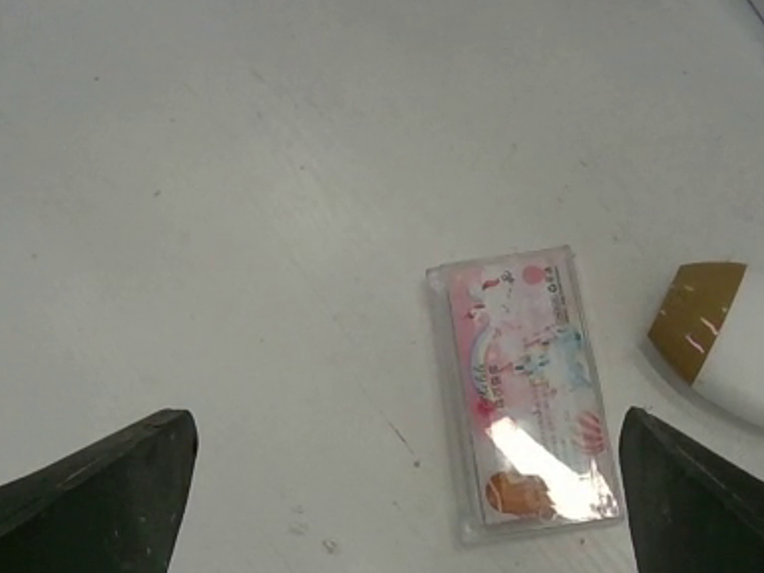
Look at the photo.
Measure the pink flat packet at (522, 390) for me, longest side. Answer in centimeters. 11.6 centimeters
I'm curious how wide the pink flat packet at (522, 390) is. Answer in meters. 0.065 meters
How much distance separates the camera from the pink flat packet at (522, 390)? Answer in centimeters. 31.3 centimeters
